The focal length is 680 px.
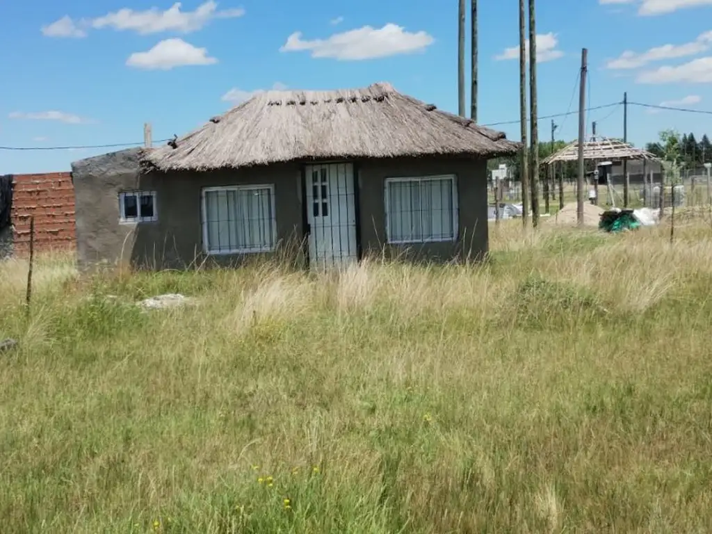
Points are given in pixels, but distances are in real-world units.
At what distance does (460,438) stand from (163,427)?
1.93 m

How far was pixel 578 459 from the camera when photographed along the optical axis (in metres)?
3.81

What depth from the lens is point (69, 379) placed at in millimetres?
5672

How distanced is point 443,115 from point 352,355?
315 inches

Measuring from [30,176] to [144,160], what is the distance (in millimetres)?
7340

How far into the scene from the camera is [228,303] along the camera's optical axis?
891 cm

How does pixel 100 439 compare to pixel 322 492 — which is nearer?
pixel 322 492

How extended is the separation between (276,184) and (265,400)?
800 centimetres

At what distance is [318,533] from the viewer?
9.66 feet

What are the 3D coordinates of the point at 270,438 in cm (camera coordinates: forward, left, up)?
(425, 53, -106)

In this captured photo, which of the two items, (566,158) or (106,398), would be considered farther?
(566,158)

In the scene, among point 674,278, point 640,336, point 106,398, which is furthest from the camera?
point 674,278

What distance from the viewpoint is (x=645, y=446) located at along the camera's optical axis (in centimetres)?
403

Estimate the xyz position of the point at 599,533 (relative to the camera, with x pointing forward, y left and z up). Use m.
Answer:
(3.10, -1.10, -1.21)

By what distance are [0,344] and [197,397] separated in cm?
260

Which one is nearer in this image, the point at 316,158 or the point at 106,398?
the point at 106,398

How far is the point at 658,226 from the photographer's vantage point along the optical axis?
56.4 feet

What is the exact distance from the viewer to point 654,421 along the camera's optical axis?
442 cm

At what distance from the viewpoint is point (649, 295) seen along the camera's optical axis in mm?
7961

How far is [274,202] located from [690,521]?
33.7 ft

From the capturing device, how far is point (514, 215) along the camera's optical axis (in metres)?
32.5

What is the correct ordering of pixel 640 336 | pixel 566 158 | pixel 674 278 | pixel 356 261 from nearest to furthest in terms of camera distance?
1. pixel 640 336
2. pixel 674 278
3. pixel 356 261
4. pixel 566 158

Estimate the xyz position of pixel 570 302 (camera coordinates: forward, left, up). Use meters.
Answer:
(7.73, -2.42, -0.40)
